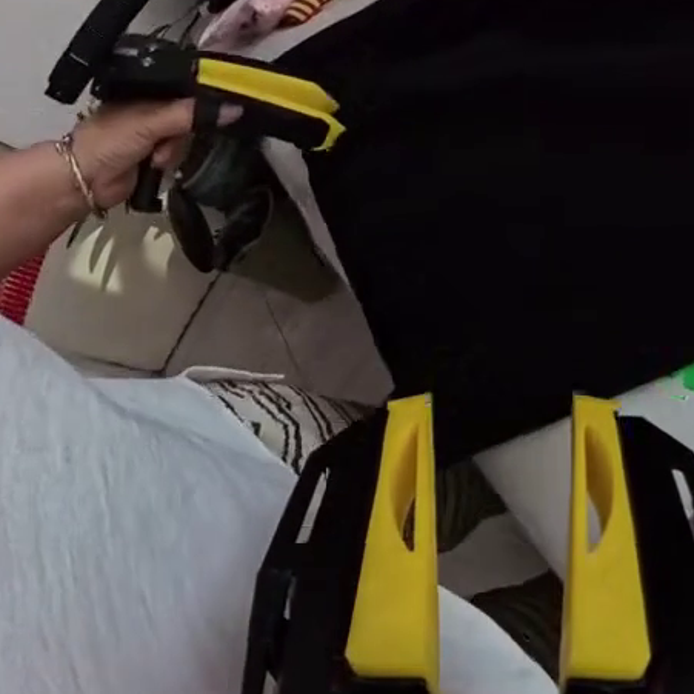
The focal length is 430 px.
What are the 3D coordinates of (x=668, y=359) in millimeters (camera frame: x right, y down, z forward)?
(178, 2, 196)

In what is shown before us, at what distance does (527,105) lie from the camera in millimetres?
288

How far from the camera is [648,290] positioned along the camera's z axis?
0.21m

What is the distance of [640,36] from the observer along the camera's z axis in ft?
0.77

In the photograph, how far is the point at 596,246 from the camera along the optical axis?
9.32 inches

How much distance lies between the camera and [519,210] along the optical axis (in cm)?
27.8

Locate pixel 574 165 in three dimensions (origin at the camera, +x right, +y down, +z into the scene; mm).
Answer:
(147, -131, 255)

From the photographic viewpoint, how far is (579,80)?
10.30 inches

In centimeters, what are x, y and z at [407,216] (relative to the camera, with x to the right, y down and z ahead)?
(4.3, -10.3, 33.3)

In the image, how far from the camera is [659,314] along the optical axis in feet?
0.67

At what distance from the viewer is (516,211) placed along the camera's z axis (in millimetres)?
279

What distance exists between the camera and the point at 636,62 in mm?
235
